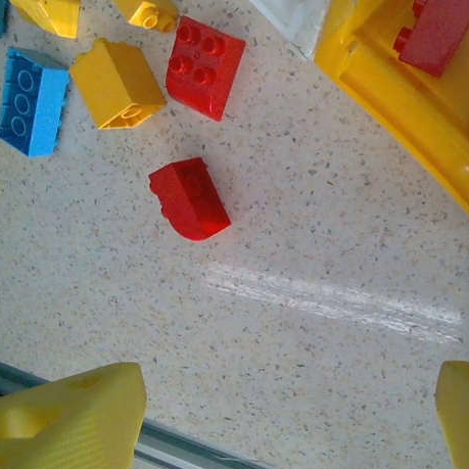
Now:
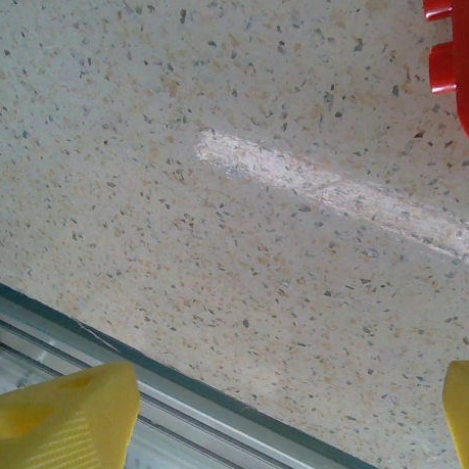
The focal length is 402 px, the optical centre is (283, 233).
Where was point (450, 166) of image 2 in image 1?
[210, 246]
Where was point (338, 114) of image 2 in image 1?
[162, 232]
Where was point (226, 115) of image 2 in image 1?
[120, 241]
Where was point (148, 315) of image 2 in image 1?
hidden
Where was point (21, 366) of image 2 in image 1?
hidden
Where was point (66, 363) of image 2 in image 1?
hidden
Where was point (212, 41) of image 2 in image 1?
[108, 209]
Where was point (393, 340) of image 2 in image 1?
[226, 351]
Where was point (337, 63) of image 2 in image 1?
[155, 211]
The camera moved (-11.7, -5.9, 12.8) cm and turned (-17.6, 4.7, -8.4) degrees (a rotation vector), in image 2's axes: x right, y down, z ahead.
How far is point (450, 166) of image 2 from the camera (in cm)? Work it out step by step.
In image 1: (210, 246)
Lens distortion: small
Without the rotation = (210, 246) rotated by (17.6, -4.7, 8.4) degrees = (180, 105)
Disparity in x = 180 - 450 = -270 px
Pixels from centre = 180 - 283 = -103 px
Depth = (focal length · move right - pixels from centre · move ahead) / disparity = (402 · (-11.7) - (-103) · 12.8) / (-270) = (-4703.4 - (-1318.4)) / (-270) = -3385 / (-270) = 12.5 cm
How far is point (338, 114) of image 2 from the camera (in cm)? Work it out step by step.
In image 1: (162, 232)
Lens distortion: small
Without the rotation = (162, 232) rotated by (17.6, -4.7, 8.4) degrees = (128, 80)
Disparity in x = 128 - 338 = -210 px
Pixels from centre = 128 - 283 = -155 px
Depth = (focal length · move right - pixels from centre · move ahead) / disparity = (402 · (-11.7) - (-155) · 12.8) / (-210) = (-4703.4 - (-1984)) / (-210) = -2719.4 / (-210) = 12.9 cm
